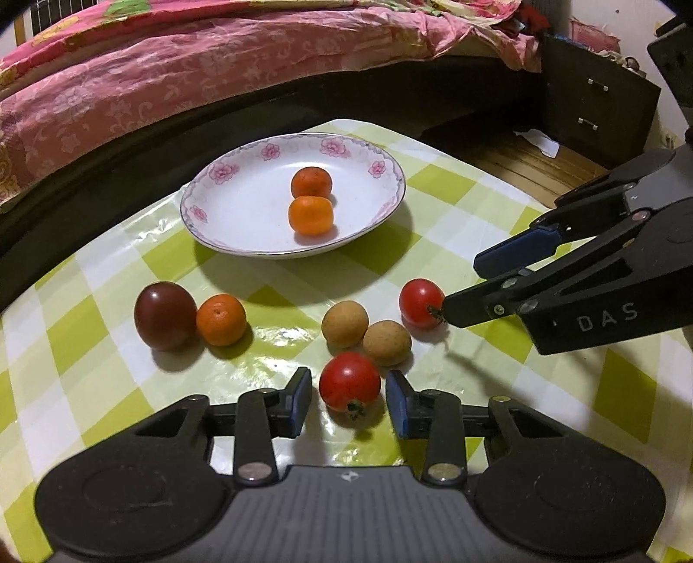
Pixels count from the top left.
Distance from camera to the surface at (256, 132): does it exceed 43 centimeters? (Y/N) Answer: N
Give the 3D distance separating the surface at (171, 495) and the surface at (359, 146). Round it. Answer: 30 centimeters
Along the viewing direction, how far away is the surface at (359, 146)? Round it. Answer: 28 centimeters
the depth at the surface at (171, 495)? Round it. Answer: 5 centimeters
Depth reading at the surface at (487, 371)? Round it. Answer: 17 centimeters
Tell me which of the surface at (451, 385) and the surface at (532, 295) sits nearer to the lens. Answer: The surface at (532, 295)
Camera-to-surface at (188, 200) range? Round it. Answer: 23 centimeters
